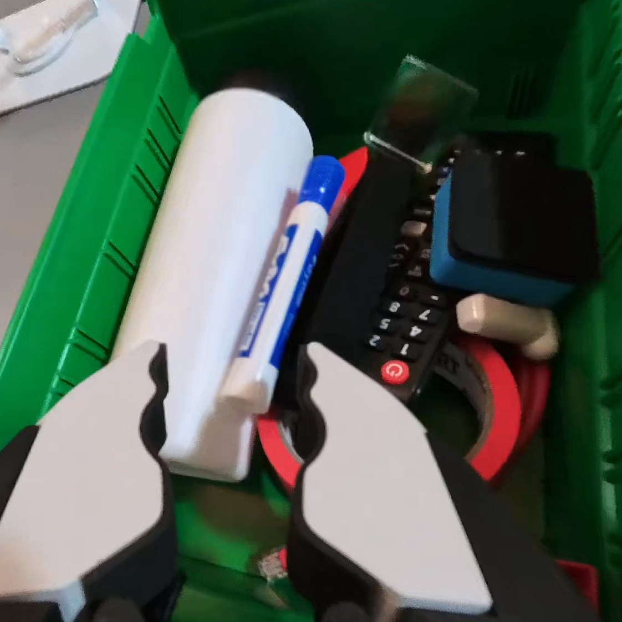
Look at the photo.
- Kindly provide the distance between the surface at x=565, y=50 and the blue-capped marker @ x=284, y=278. Answer in inches. Return JSON.
- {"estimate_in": 7.1}
- farther from camera: the surface at x=74, y=136 or the blue-capped marker @ x=284, y=278? Return JSON.
- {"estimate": "surface at x=74, y=136"}
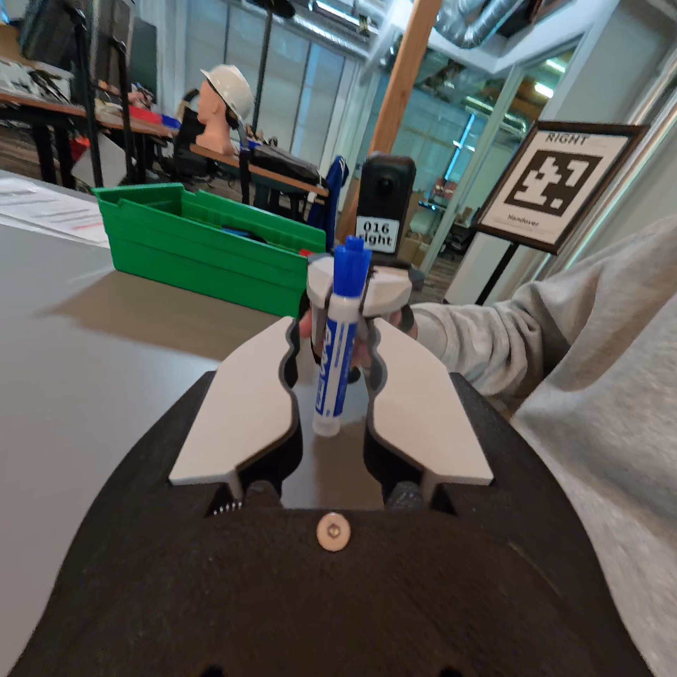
- Kindly provide the distance between the green bin @ x=205, y=242 and the surface at x=201, y=163. Answer in inches. Return JSON.
- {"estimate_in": 139.5}
- farther from camera: the surface at x=487, y=223 or the surface at x=668, y=420? Return JSON.
- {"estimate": "surface at x=487, y=223"}
